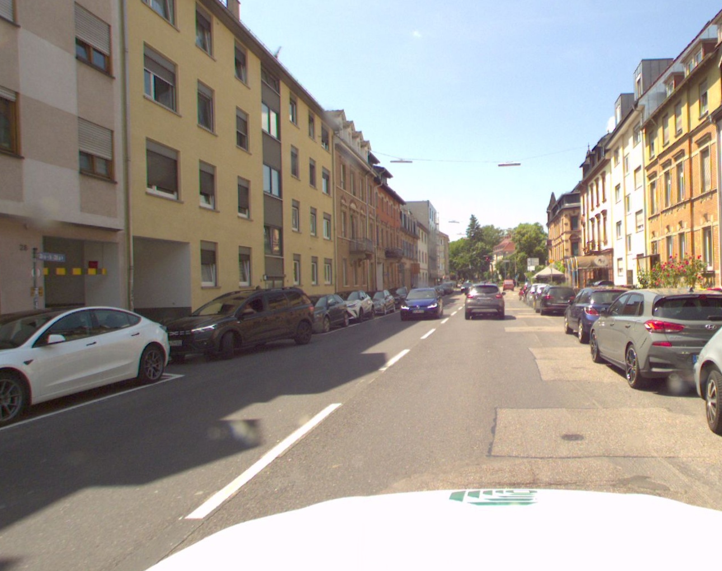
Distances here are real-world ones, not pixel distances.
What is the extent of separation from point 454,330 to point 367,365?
8193 mm

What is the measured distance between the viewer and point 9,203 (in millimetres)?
12596

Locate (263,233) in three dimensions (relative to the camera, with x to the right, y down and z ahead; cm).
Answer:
(-399, -227, 2561)

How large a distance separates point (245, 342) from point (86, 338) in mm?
5390

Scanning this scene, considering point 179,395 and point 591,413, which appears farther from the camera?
point 179,395

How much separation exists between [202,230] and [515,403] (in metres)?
16.0

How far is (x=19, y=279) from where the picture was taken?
13454mm

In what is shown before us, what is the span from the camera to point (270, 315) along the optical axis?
15331mm

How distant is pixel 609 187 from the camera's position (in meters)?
39.6

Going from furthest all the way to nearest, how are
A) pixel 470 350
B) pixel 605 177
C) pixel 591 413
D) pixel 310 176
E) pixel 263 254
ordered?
pixel 605 177 → pixel 310 176 → pixel 263 254 → pixel 470 350 → pixel 591 413

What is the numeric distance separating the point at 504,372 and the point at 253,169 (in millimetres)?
18061

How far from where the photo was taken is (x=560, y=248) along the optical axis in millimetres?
73721

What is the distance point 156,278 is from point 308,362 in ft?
32.1

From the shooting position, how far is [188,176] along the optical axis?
19865 millimetres

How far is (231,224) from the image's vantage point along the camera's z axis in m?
22.7

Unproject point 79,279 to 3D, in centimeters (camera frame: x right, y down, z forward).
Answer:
(-731, -18, 1694)

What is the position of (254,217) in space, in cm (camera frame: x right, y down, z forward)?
(-420, -285, 2475)

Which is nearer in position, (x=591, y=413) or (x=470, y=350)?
(x=591, y=413)

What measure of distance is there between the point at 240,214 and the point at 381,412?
735 inches

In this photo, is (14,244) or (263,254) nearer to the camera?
(14,244)

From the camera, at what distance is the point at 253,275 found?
24569 millimetres

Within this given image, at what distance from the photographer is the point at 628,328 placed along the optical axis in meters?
7.41

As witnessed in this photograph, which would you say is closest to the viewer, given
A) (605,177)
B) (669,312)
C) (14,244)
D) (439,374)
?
(669,312)
